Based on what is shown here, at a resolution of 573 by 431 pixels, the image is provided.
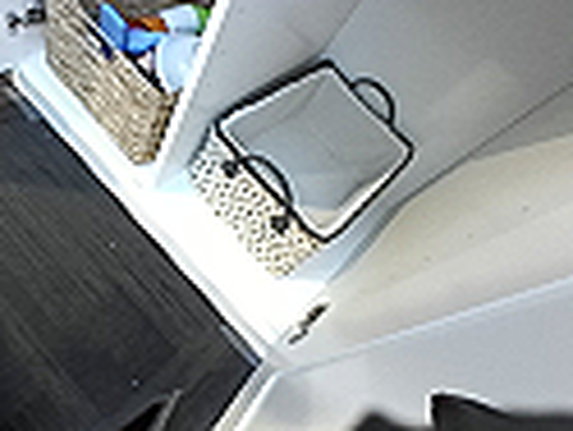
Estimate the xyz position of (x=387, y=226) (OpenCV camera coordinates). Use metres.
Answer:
(0.210, 0.024, 0.871)

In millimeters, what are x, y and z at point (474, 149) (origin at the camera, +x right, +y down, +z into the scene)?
(381, -136, 861)

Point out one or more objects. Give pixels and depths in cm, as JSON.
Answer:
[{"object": "patterned basket", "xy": [300, 167], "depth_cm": 90.8}, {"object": "woven basket", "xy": [107, 75], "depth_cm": 66.9}]

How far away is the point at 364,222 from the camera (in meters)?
0.99

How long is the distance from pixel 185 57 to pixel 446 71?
507 mm

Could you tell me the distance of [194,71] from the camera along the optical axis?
51.9cm

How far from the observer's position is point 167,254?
32.17 inches

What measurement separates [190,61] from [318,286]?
53.3cm

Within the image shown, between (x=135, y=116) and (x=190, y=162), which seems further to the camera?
(x=190, y=162)

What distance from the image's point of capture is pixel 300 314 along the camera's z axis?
0.81m

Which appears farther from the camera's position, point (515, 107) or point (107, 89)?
point (515, 107)

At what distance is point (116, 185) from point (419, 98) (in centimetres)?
64.4

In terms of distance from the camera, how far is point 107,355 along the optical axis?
0.68m

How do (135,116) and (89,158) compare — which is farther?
(89,158)

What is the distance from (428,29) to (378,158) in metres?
0.27

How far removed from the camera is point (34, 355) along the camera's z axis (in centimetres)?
62.7

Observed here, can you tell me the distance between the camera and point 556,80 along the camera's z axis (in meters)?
0.73

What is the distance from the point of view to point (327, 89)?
34.55 inches
